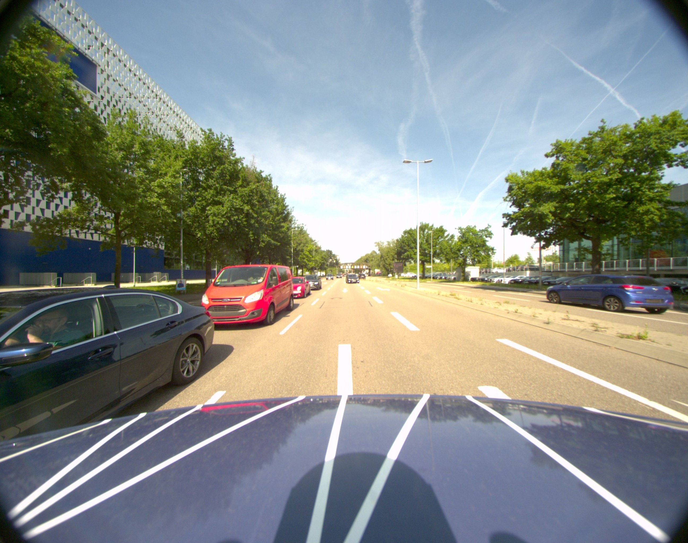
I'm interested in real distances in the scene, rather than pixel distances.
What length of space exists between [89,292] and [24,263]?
9.82 meters

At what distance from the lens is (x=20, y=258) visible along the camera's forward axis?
2083 cm

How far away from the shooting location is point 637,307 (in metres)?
8.39

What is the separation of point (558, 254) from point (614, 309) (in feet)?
207

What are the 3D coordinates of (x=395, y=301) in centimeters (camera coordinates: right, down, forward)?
(272, 150, 1313)

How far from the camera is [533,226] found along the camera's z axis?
18082 mm

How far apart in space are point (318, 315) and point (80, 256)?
103 ft

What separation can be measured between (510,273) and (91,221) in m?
66.7

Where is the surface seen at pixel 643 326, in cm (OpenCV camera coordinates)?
(877, 154, 709)

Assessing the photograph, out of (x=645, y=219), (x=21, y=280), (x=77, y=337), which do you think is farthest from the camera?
(x=21, y=280)

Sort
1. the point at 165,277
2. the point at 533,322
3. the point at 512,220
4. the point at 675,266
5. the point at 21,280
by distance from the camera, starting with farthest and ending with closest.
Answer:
the point at 165,277 → the point at 675,266 → the point at 21,280 → the point at 512,220 → the point at 533,322

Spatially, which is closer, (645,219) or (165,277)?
(645,219)

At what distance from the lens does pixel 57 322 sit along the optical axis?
2.12 meters

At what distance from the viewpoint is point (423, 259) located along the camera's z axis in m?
58.3

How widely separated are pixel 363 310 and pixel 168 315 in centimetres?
805

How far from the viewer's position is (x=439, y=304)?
11.7m

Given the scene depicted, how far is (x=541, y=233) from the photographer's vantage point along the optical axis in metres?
21.1

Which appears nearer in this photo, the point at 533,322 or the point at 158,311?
the point at 158,311

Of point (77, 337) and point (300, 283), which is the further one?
point (300, 283)

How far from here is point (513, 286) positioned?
25678mm

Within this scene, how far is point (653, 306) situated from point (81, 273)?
4203cm

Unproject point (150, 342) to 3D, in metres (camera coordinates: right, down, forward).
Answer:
(-2.32, 0.81, 2.88)

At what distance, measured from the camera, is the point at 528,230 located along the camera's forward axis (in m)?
20.8
